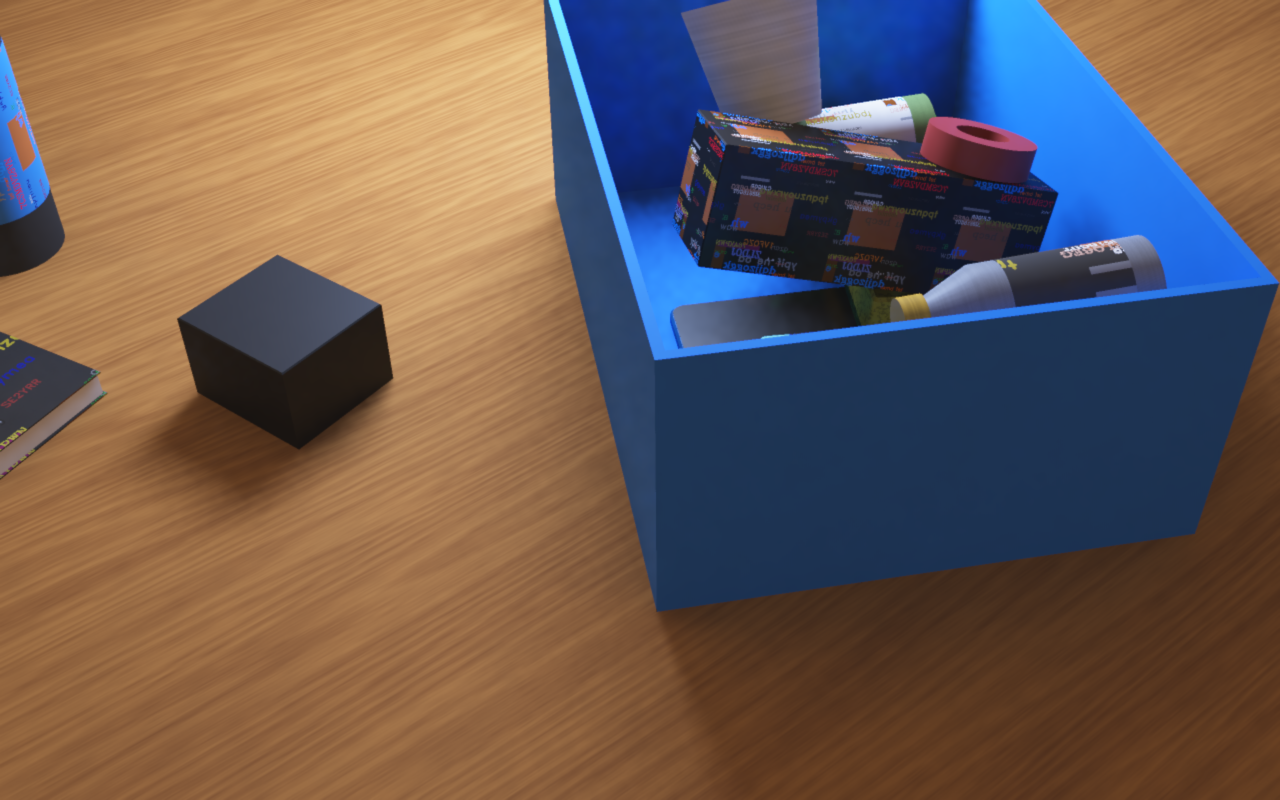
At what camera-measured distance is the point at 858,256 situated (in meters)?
0.842

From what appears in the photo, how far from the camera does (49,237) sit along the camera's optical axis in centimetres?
101.0

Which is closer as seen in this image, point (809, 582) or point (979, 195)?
point (809, 582)

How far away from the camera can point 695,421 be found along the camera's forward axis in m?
0.683

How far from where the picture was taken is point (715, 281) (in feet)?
3.215

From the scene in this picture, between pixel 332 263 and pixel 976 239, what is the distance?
1.428ft

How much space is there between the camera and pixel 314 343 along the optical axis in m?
0.845

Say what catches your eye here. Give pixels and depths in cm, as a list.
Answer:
- cup (760, 57): 85.5 cm

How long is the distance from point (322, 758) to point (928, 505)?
0.325m

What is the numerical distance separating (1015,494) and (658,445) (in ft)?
0.652

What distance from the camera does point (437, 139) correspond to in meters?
1.129

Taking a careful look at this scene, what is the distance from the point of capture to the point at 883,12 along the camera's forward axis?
100.7 centimetres

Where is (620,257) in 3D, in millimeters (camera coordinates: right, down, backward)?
(-10, -71, -730)

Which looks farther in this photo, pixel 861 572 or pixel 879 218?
pixel 879 218

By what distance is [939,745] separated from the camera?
700mm

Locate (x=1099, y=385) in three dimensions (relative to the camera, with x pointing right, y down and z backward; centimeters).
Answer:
(22.4, -0.7, -71.5)

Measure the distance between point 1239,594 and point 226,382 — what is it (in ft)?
1.907

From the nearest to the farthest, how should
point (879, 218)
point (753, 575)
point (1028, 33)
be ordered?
point (753, 575) → point (879, 218) → point (1028, 33)
